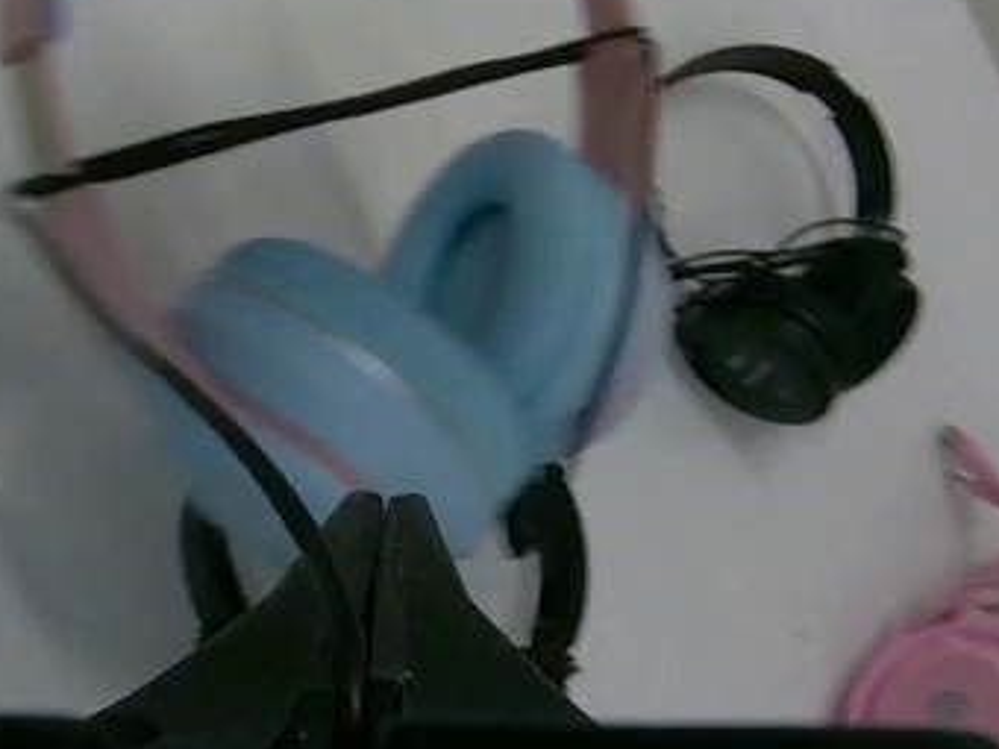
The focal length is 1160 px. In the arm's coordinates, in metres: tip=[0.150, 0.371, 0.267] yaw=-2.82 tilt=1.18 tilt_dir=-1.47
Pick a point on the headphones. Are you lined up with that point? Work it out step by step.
Headphones: pixel (785, 327)
Going straight down, the gripper lands at: (51, 606)
Error right in the picture ~ 0.275 m
Error up in the picture ~ 0.117 m
Picture right, in the arm's axes = (cos(yaw), sin(yaw)) = (cos(-2.82), sin(-2.82)) = (-0.949, -0.316)
Picture up, in the arm's axes = (-sin(yaw), cos(yaw)) = (0.316, -0.949)
Move = error right * picture right + error up * picture up = 0.275 * (-0.949, -0.316) + 0.117 * (0.316, -0.949) = (-0.224, -0.198) m
Target = tip + move = (0.150, 0.371) + (-0.224, -0.198) = (-0.074, 0.173) m
Length of the move = sqrt((-0.224)**2 + (-0.198)**2) = 0.299 m
Lined up (within 0.02 m)? 0.299 >= 0.02, so no
